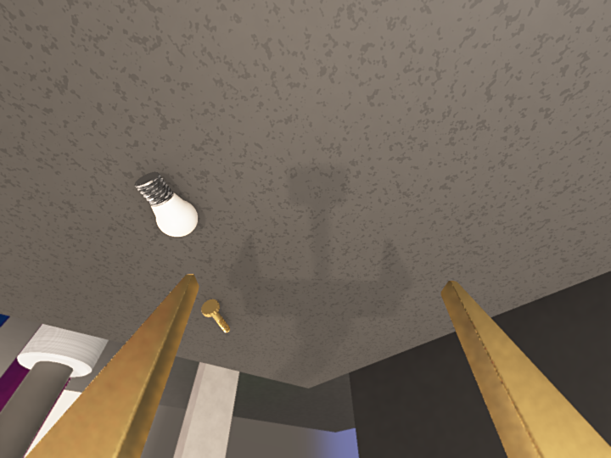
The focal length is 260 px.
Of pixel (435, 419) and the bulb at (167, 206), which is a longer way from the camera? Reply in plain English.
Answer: Of the two, pixel (435, 419) and the bulb at (167, 206), the farther is pixel (435, 419).
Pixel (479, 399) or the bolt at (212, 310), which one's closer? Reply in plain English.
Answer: Measured from the camera, the closer of the bolt at (212, 310) and pixel (479, 399) is the bolt at (212, 310).
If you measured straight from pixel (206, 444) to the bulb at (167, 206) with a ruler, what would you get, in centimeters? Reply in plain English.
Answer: The estimated distance from the bulb at (167, 206) to pixel (206, 444) is 172.7 centimeters.
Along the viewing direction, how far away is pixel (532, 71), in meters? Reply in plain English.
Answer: From the viewpoint of this photo, pixel (532, 71) is 0.140 meters away.
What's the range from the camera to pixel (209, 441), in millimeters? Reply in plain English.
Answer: Pixel (209, 441) has a depth from the camera of 1392 millimeters.
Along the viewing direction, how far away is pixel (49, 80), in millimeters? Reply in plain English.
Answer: The range from the camera to pixel (49, 80) is 142 millimeters.
